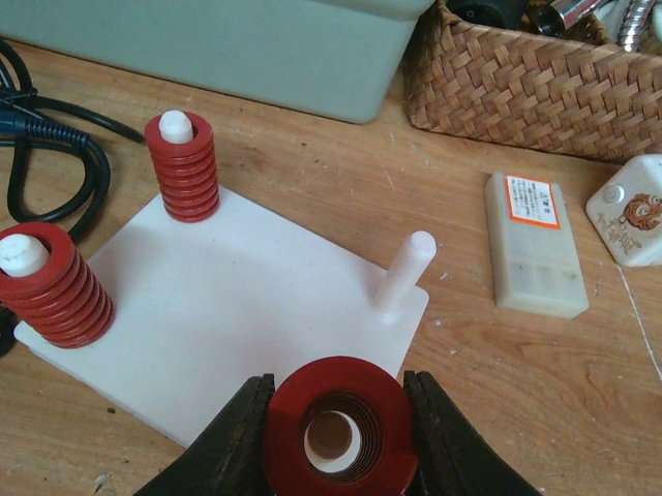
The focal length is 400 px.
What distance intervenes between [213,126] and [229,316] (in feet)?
0.499

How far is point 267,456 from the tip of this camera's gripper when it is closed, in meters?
0.024

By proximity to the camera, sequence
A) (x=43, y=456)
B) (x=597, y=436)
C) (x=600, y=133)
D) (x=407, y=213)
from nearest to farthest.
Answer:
(x=43, y=456) → (x=597, y=436) → (x=407, y=213) → (x=600, y=133)

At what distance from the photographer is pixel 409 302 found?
8.31 inches

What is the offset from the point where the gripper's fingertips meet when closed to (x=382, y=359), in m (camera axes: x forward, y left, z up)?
(0.098, -0.020, -0.017)

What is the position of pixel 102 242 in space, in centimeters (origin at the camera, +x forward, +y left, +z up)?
(22.0, 12.9, 0.6)

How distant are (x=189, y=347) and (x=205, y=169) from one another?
0.083 metres

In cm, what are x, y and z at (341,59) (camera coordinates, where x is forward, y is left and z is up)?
(25.0, -0.2, 12.1)

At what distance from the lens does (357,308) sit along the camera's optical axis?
205 mm

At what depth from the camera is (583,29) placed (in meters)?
0.272

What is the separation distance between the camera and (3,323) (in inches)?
7.23

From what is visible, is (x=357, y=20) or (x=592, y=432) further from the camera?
(x=357, y=20)

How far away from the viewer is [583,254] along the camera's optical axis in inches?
10.63

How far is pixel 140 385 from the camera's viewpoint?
0.171 m

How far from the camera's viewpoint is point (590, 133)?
0.961 feet

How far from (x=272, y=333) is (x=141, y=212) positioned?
99mm

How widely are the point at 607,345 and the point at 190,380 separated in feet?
0.755

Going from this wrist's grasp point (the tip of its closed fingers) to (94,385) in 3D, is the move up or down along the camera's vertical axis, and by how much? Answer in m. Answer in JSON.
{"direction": "down", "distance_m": 0.023}

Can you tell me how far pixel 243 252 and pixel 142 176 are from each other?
0.093m

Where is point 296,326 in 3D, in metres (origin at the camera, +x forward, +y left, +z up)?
(0.196, 0.020, -0.035)

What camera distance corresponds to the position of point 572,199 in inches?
11.71

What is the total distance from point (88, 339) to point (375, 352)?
0.420 ft

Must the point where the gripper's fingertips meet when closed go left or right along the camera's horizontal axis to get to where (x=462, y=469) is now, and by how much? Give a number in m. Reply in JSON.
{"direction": "right", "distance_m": 0.016}

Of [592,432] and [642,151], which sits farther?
[642,151]

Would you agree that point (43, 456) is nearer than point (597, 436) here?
Yes

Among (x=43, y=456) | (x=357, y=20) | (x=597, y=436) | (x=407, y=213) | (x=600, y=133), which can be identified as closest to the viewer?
(x=43, y=456)

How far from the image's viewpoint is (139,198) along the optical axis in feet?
0.784
